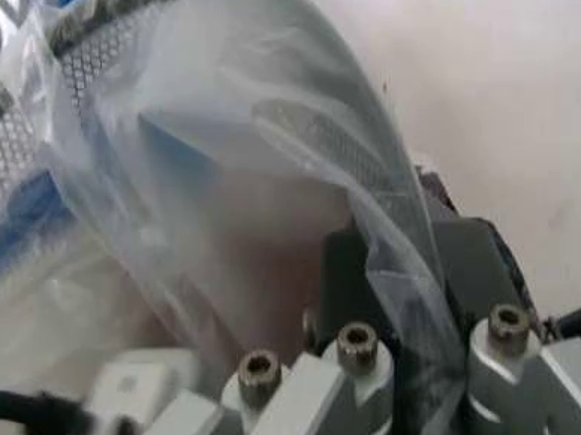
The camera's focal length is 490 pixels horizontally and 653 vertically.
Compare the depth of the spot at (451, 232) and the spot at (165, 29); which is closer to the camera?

the spot at (451, 232)

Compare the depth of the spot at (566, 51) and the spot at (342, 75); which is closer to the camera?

the spot at (342, 75)

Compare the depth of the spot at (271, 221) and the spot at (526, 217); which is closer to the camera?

the spot at (271, 221)

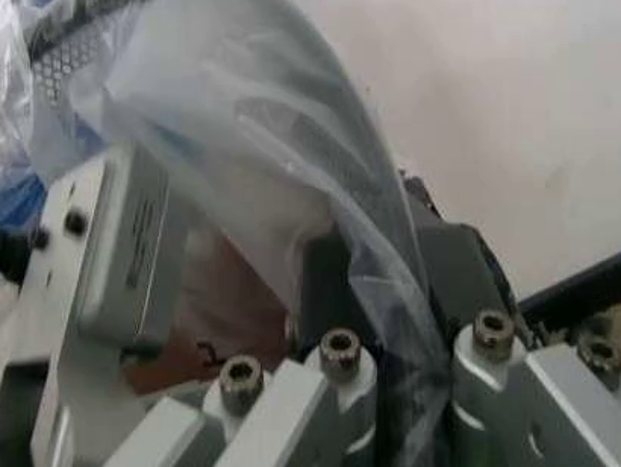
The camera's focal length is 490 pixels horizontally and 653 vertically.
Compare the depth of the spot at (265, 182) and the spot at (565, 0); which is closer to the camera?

the spot at (265, 182)

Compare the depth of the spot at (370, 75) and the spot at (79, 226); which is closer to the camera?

the spot at (79, 226)

